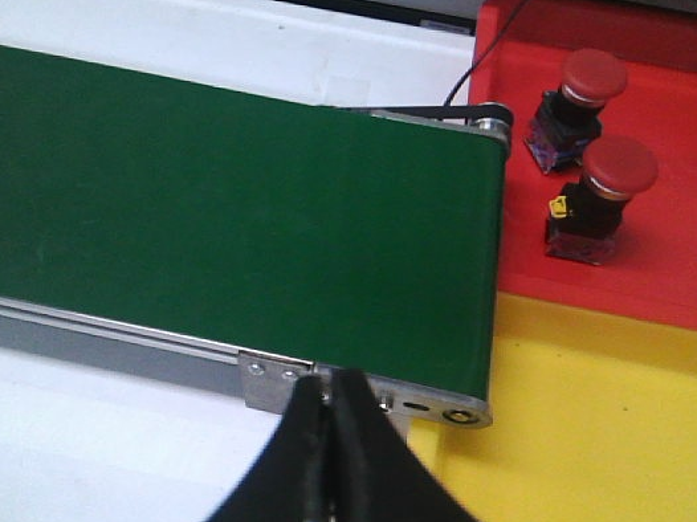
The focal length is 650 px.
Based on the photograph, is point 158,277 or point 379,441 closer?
point 379,441

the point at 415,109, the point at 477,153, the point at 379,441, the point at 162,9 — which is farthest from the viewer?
the point at 162,9

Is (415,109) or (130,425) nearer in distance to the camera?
(130,425)

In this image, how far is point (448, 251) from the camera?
321 millimetres

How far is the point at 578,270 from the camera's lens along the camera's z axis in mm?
401

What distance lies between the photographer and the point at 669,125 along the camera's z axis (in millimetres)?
469

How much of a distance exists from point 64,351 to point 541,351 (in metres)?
0.263

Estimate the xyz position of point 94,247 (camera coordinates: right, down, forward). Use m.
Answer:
(-0.121, -0.007, 0.307)

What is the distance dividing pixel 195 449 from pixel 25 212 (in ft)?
0.475

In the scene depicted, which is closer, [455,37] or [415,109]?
[415,109]

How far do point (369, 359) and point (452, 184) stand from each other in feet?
0.356

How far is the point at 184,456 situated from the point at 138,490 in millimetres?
26

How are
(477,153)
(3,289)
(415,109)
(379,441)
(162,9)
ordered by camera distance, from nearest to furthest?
(379,441) → (3,289) → (477,153) → (415,109) → (162,9)

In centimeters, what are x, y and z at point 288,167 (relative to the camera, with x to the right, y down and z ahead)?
(-3.2, -4.9, 34.0)

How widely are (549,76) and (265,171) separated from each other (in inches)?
10.12

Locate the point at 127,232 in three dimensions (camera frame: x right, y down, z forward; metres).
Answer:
(-0.107, -0.014, 0.313)

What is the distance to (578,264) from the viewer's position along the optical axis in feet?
1.320

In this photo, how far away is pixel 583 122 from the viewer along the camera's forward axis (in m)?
0.401

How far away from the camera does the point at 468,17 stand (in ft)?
1.659

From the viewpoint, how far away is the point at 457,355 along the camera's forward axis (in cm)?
29.3

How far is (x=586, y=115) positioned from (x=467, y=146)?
89 mm

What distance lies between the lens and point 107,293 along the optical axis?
29.6 centimetres

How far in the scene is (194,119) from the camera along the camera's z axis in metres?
0.351
